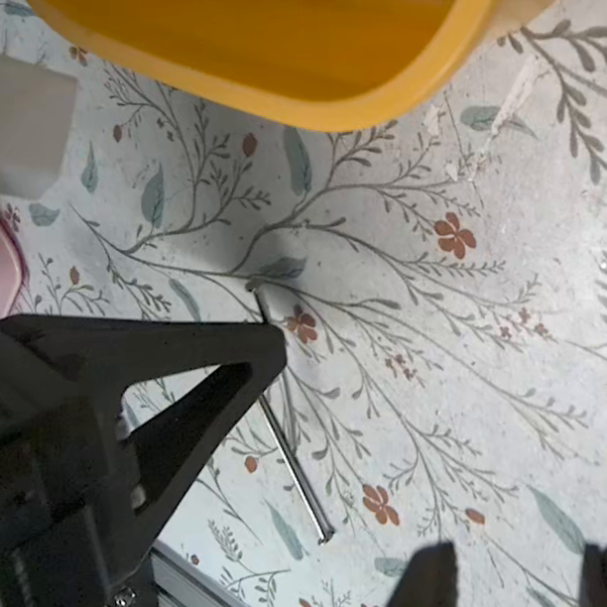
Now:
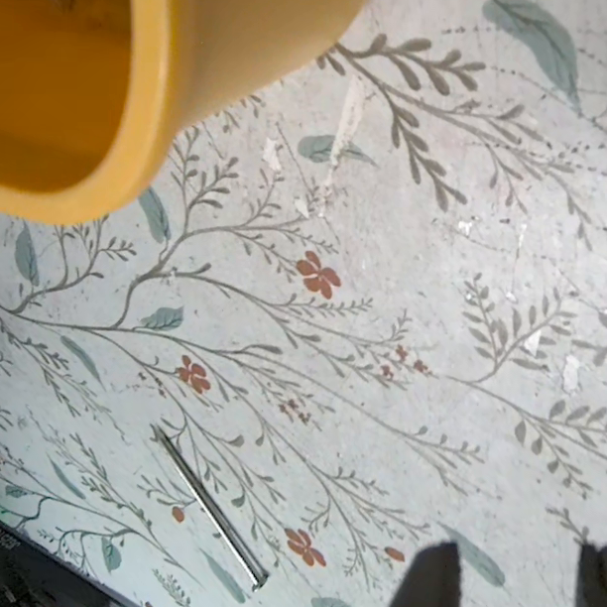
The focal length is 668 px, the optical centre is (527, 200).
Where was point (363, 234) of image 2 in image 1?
[509, 200]
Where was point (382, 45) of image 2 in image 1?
[564, 29]
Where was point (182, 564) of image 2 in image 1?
[242, 517]
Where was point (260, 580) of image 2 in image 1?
[326, 536]
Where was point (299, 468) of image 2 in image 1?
[392, 424]
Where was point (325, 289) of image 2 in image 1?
[459, 249]
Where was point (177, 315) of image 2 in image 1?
[298, 266]
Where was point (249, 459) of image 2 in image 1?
[341, 412]
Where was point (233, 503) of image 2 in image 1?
[314, 455]
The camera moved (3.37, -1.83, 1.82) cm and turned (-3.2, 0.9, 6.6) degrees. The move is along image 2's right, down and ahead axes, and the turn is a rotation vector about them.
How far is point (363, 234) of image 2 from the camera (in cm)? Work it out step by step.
Match in image 1: (509, 200)
Lens distortion: small
With the camera's turn undone = (509, 200) rotated by (3.2, -0.9, -6.6) degrees = (496, 165)
Disparity in x = 496 - 363 = 133 px
Pixels from centre = 496 - 527 = -31 px
Depth = (focal length * move right - pixels from centre * move ahead) / disparity = (668 * 3.37 - (-31) * 1.82) / 133 = (2251.16 - (-56.42)) / 133 = 2307.58 / 133 = 17.4 cm
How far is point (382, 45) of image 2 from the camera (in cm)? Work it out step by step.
Match in image 1: (564, 29)
Lens distortion: small, but non-square pixels can throw off triangulation
Depth by eye ~ 14.8 cm
